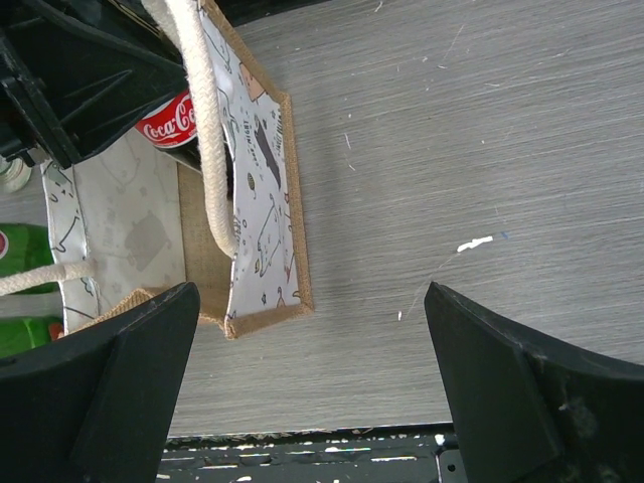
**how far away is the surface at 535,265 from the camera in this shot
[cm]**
33.7 centimetres

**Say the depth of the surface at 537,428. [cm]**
7.6 centimetres

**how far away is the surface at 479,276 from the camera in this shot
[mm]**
347 millimetres

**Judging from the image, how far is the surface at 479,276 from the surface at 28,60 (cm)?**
33.8 centimetres

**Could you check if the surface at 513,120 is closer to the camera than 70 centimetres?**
yes

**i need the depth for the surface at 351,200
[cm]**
37.6 centimetres

